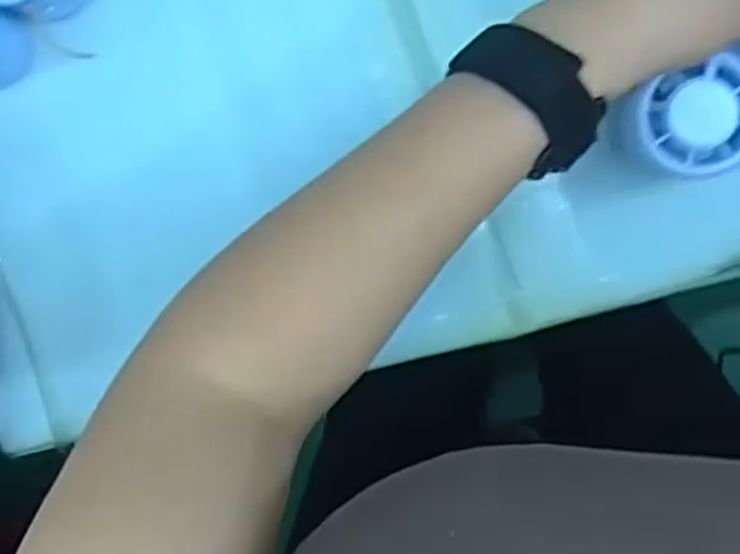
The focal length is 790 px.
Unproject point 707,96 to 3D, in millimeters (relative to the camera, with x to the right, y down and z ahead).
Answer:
(153, -83, 366)

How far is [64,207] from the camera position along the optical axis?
1.443 feet

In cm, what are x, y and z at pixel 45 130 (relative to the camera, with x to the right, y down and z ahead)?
(-18.5, -8.4, 44.1)

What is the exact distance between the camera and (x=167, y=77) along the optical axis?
43.5 cm

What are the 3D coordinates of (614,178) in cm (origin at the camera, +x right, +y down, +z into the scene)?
(12.9, -5.3, 42.7)

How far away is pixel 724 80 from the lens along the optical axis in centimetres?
36.5

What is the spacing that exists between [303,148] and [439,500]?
0.906 feet

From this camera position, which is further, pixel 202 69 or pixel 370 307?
pixel 202 69

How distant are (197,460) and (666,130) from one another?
0.869 ft

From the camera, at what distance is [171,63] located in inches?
17.09

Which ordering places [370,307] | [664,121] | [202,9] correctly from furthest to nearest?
1. [202,9]
2. [664,121]
3. [370,307]

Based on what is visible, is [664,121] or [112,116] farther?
[112,116]

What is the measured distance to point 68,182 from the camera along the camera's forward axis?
0.44m

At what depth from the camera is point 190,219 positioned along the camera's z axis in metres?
0.45

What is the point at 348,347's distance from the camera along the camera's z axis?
27.6 centimetres

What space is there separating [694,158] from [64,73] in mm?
333

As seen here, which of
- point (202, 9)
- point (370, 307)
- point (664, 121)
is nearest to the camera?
point (370, 307)

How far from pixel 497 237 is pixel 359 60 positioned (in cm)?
12.4

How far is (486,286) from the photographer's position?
443 millimetres

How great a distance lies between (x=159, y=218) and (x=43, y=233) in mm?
64

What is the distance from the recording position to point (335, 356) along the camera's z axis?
0.27 m
